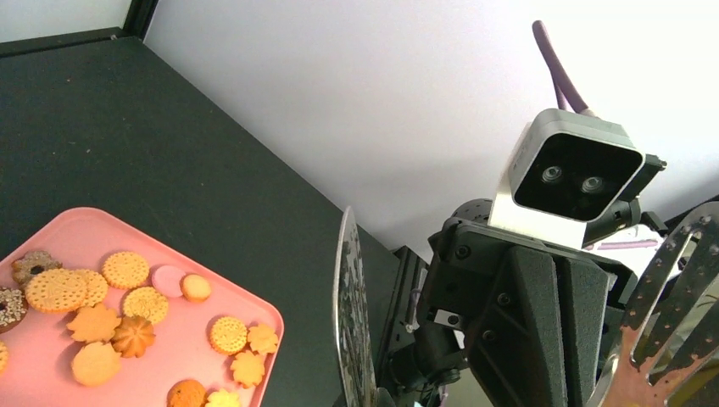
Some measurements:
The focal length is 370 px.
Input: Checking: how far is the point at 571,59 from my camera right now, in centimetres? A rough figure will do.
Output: 61 centimetres, roughly.
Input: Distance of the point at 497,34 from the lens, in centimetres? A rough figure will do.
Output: It's roughly 61 centimetres from the lens.
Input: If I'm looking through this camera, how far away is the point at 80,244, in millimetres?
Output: 420 millimetres.
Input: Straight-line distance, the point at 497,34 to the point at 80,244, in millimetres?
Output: The distance is about 667 millimetres.
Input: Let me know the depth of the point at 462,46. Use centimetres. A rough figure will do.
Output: It's 63 centimetres away.
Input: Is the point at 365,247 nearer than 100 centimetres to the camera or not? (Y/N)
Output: Y
